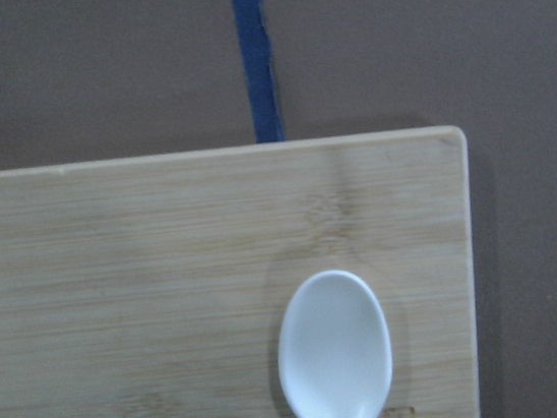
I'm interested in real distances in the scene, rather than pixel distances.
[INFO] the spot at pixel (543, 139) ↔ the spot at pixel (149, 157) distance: 0.124 m
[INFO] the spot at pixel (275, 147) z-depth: 0.138 m
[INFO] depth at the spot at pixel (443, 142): 0.136 m
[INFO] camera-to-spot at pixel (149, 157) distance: 0.140 m
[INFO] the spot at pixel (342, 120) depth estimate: 0.152 m
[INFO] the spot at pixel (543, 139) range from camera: 0.151 m
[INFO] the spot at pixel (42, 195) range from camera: 0.141 m
